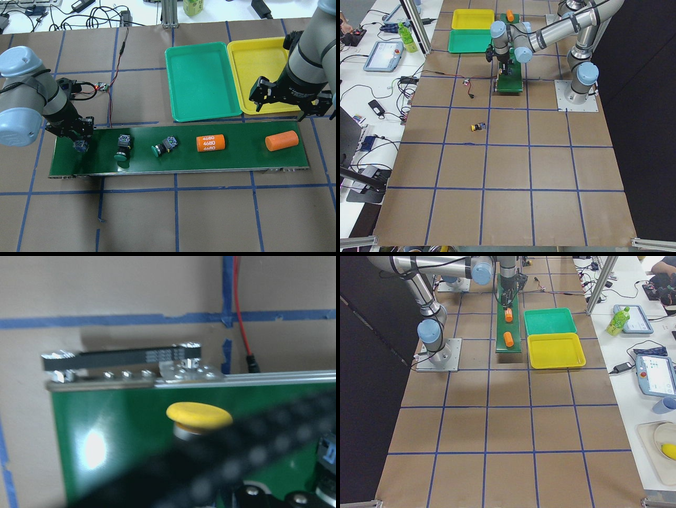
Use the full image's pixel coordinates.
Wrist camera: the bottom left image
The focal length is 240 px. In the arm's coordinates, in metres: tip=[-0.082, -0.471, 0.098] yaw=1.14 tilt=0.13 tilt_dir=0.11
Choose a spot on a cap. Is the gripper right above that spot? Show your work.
Cap: at (199, 415)
Going straight down, the gripper lands at: (174, 413)
Gap right in the image ≈ 0.010 m
Gap up in the image ≈ 0.034 m
Image right, in the arm's axes = (cos(yaw), sin(yaw)) = (cos(1.14), sin(1.14)) = (0.418, 0.909)
Image up, in the arm's axes = (-sin(yaw), cos(yaw)) = (-0.909, 0.418)
Move = gap right × image right + gap up × image up = 0.010 × (0.418, 0.909) + 0.034 × (-0.909, 0.418) = (-0.027, 0.023) m
Goal = tip + move = (-0.082, -0.471) + (-0.027, 0.023) = (-0.109, -0.448) m
Distance to move = √((-0.027)² + 0.023²) = 0.035 m
Lined up (within 0.02 m)? 0.035 ≥ 0.02, so no
